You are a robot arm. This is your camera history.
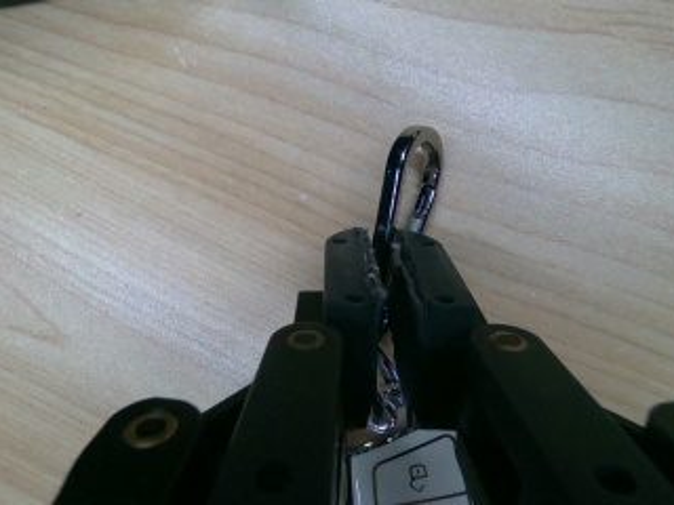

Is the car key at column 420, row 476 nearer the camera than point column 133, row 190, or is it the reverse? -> The car key at column 420, row 476.
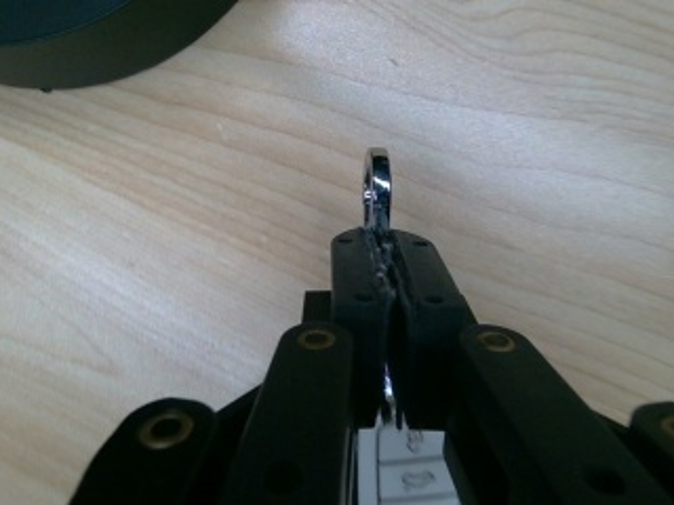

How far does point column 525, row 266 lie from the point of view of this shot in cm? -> Approx. 13.8cm.
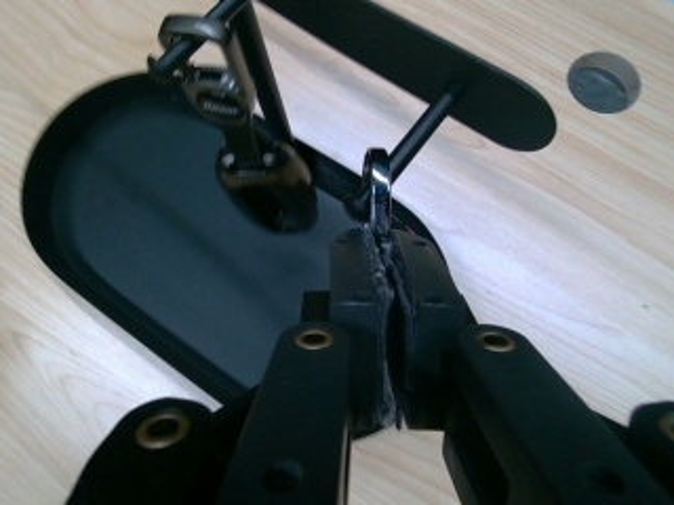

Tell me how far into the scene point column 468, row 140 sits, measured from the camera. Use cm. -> Approx. 31.5cm.
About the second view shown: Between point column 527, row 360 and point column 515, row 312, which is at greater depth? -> Point column 515, row 312.
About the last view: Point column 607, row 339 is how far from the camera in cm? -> Approx. 27.7cm.
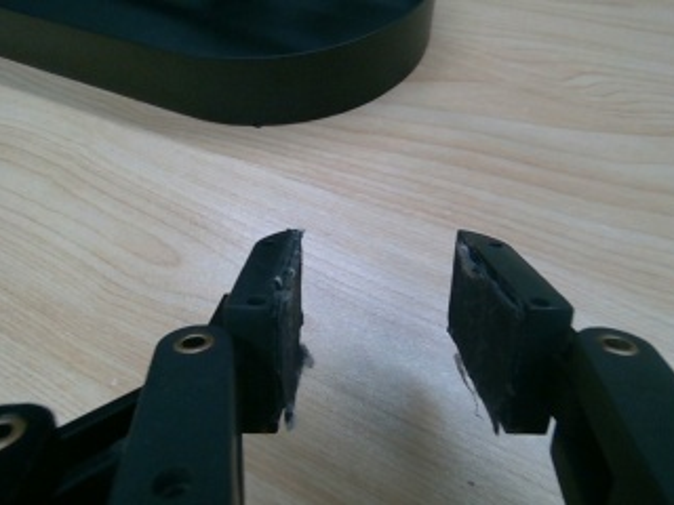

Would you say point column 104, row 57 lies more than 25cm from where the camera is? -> No.
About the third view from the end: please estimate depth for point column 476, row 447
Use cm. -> Approx. 6.8cm.
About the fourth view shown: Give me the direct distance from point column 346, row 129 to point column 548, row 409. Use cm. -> Approx. 13.5cm.
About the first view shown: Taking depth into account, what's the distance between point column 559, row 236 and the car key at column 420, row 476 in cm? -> Approx. 6.8cm.
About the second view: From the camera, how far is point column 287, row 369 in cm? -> Approx. 6.6cm.
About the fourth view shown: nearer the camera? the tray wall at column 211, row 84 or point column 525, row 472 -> Point column 525, row 472.
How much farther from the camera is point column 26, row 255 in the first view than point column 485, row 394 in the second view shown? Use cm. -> 6.0cm.
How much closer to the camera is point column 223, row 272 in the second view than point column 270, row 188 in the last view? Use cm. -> 2.5cm.
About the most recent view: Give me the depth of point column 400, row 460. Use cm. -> Approx. 11.4cm.
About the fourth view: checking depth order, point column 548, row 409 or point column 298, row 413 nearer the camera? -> Point column 548, row 409.
